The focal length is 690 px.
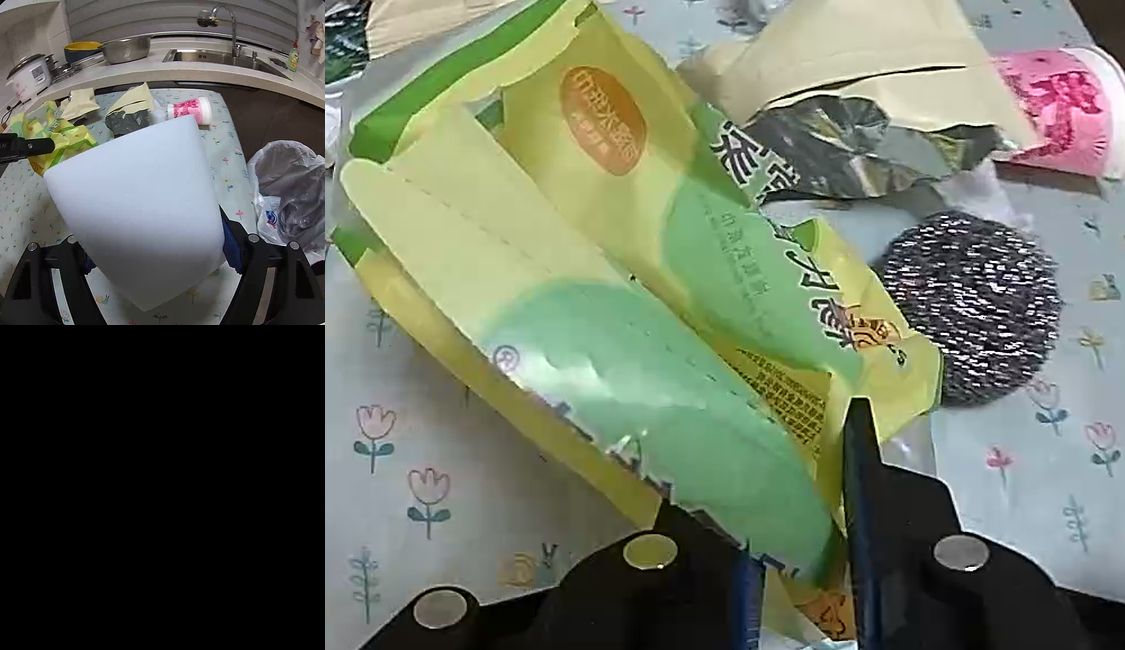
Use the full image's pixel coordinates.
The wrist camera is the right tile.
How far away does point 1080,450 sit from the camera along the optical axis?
25.1cm

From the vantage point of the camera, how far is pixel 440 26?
0.25m

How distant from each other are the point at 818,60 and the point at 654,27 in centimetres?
12.9

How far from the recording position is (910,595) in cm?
7.7

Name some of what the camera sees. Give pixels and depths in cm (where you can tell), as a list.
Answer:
- steel scrubber [974, 296]: 23.8 cm
- yellow-green bag [624, 283]

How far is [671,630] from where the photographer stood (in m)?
0.08

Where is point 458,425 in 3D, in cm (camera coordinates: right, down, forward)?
(-9.1, 3.6, 22.4)

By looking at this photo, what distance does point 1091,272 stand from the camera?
296mm

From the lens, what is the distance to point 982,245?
248 mm

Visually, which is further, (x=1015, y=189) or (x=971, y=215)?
(x=1015, y=189)

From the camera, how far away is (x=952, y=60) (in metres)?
0.24

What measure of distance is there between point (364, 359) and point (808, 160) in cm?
18.5

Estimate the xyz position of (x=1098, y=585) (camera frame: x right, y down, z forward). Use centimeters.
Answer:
(13.8, 10.5, 22.5)

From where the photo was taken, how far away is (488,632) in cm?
7.4

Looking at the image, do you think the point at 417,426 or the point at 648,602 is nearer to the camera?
the point at 648,602

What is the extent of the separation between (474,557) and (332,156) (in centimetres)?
16.3

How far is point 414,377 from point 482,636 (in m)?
0.18

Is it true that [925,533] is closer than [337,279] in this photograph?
Yes
